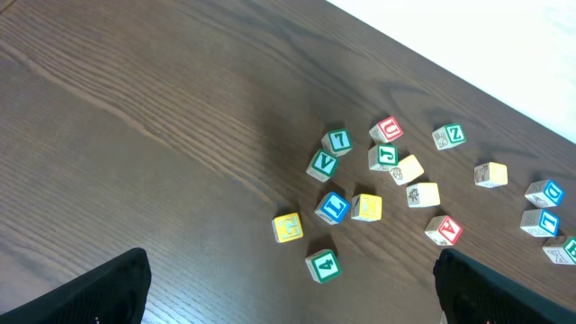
The point at [273, 259] is at a depth of 0.369 metres.
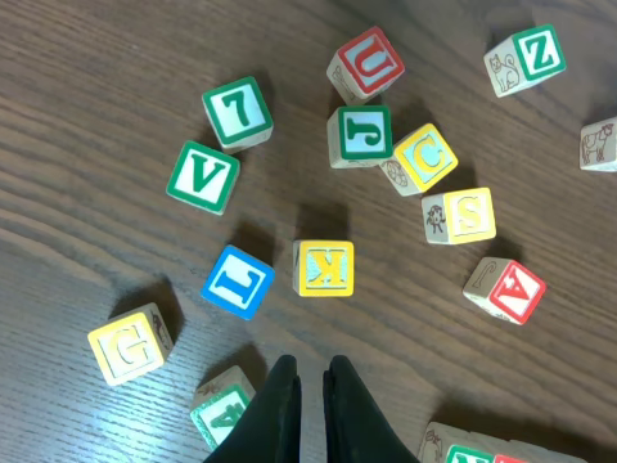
The point at [580, 333] is at a depth of 0.286 metres.
